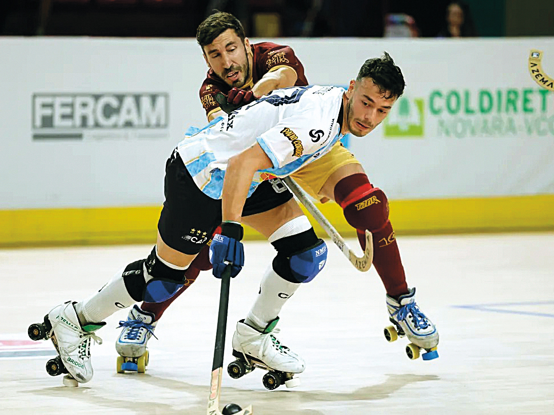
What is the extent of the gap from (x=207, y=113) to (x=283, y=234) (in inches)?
49.4

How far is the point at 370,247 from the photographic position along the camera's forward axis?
24.6 ft

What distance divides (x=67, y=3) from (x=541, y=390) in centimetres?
1726

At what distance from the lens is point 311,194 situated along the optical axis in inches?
363

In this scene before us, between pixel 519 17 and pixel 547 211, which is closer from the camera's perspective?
pixel 547 211

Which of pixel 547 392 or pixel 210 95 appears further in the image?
pixel 210 95

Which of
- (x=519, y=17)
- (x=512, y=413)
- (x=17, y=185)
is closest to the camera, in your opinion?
(x=512, y=413)

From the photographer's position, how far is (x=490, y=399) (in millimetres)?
7426

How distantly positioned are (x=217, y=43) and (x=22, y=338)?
1.70 meters

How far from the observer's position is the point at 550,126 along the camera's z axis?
1785 centimetres

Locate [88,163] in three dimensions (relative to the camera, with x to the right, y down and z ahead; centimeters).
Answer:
(-134, -31, 1602)

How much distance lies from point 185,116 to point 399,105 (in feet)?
5.68

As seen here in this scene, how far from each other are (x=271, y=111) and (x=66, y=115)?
8.69m

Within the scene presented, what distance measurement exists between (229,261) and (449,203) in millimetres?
11035

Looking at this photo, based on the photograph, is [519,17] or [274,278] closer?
[274,278]

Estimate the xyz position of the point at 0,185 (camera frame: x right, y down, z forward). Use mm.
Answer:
(-1924, -155, 15740)

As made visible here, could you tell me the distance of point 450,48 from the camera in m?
17.4

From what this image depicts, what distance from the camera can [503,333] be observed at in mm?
9833

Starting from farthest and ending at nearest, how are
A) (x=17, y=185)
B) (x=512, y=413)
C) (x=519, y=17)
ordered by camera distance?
(x=519, y=17), (x=17, y=185), (x=512, y=413)

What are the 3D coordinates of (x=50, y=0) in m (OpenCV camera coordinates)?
(-2.38, -2.18, 23.83)

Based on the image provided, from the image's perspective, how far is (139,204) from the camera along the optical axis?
16.4 meters

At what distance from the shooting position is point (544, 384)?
7.84 metres

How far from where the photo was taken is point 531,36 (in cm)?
2656
